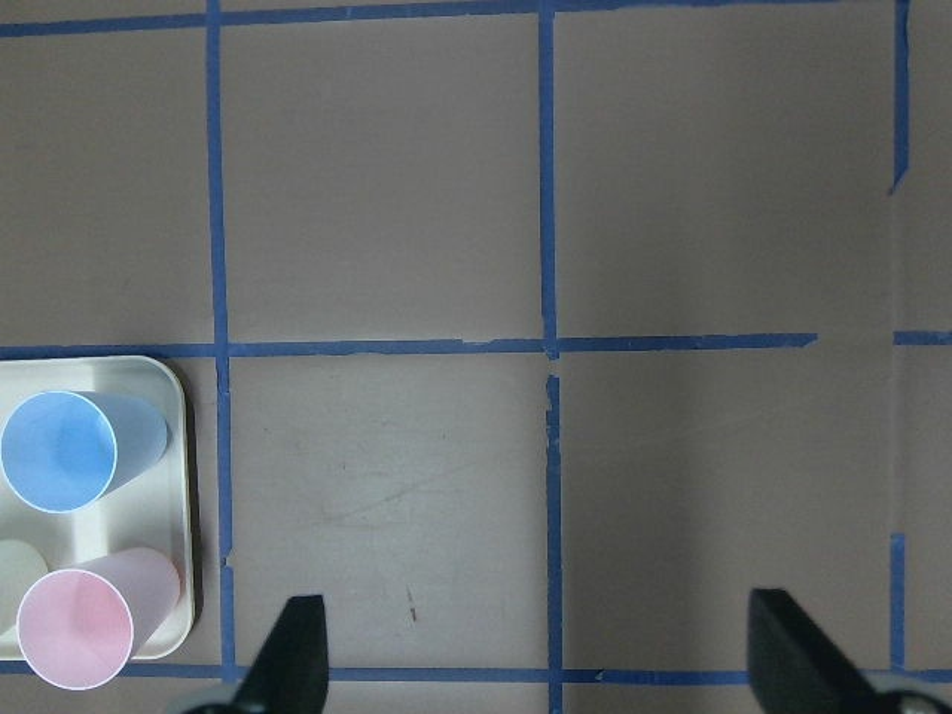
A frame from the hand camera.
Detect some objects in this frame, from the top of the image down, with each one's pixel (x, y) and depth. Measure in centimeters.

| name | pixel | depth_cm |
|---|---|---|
| blue cup | [61, 451] | 47.2 |
| white tray | [152, 510] | 50.6 |
| pink cup | [79, 626] | 47.0 |

